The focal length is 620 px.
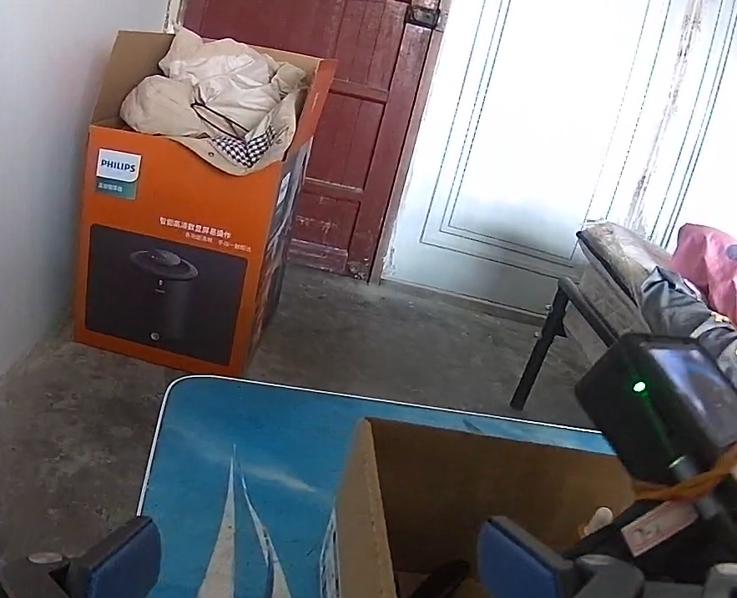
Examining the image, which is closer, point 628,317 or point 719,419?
point 719,419

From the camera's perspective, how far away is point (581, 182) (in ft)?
6.904

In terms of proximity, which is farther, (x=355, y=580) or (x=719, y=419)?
(x=355, y=580)

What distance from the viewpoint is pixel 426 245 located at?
217.5 cm

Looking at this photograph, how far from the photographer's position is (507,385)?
5.844ft

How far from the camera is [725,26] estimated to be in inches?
73.48

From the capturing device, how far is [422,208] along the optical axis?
2126mm

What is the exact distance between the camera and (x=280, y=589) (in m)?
0.338

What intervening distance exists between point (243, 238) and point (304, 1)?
1.006 metres

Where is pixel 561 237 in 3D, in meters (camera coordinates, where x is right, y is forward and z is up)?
(0.693, 2.176, 0.233)

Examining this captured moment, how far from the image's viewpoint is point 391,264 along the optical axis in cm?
219.4

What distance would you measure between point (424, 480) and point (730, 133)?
7.469 feet

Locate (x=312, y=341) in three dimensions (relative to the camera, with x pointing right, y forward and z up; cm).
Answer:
(-15.3, 170.7, -11.6)

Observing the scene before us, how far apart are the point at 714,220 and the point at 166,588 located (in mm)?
2402

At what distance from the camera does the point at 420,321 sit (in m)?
2.022

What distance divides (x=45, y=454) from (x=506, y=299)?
1.678 meters

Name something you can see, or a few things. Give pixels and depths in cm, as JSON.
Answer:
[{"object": "red door", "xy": [340, 22], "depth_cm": 186.1}]

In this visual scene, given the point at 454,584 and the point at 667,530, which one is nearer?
the point at 667,530
